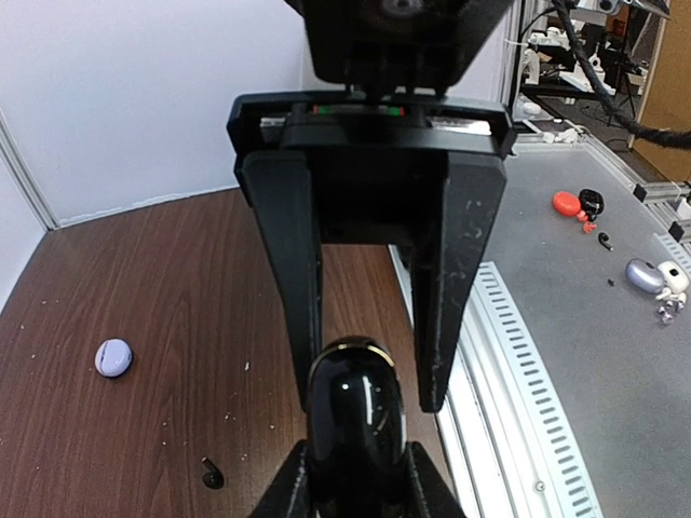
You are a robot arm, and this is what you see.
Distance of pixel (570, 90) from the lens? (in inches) About 36.5 inches
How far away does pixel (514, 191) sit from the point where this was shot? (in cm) About 55.8 centimetres
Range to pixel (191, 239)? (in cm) About 52.8 centimetres
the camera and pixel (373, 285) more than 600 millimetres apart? No
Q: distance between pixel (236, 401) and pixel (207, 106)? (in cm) About 49.7 centimetres
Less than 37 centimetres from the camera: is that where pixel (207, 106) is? No
